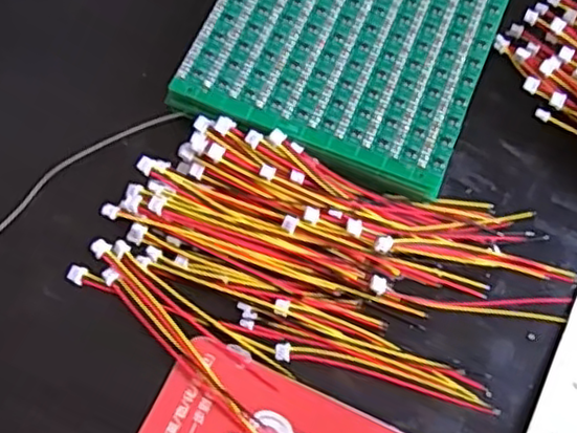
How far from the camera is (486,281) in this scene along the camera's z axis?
0.238m

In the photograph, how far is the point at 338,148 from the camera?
23.5 cm

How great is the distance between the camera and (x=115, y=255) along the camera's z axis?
0.779ft

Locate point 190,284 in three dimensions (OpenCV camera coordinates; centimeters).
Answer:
(-3.2, 2.2, 23.7)

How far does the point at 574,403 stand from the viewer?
0.224m

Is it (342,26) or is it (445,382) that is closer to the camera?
(445,382)

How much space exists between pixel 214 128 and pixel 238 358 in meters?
0.076

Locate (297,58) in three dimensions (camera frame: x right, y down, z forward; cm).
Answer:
(0.4, -5.7, 24.6)

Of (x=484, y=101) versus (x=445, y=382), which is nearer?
(x=445, y=382)

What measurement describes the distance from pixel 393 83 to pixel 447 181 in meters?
0.041

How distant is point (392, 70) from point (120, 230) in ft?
0.358

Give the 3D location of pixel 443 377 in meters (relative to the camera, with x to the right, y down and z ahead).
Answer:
(0.051, 0.052, 0.227)

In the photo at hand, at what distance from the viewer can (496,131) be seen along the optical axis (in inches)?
10.07

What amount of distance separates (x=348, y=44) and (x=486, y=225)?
8.2 cm

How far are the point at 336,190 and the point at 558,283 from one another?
0.084 m

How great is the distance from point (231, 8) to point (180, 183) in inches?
2.67

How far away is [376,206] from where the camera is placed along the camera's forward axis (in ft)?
0.779

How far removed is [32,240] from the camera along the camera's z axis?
9.60 inches

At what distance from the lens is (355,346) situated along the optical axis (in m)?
0.230

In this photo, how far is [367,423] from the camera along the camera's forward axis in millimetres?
217
